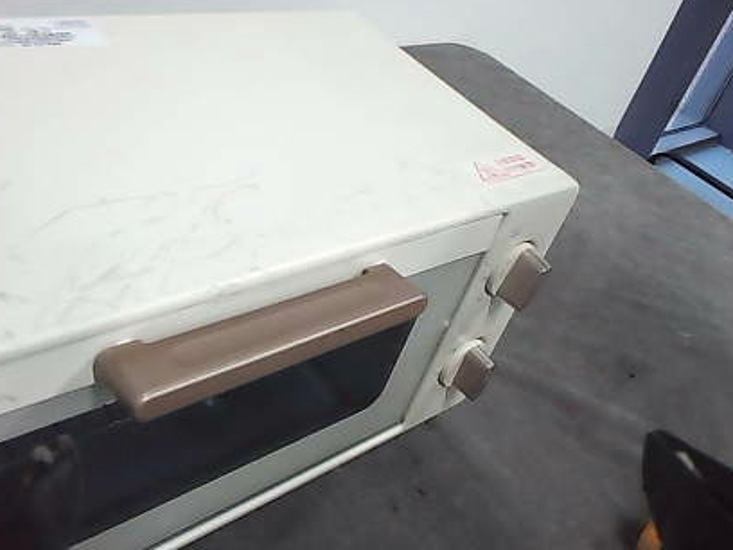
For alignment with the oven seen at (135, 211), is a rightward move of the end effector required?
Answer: no
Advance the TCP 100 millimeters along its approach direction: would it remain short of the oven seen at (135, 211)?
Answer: yes
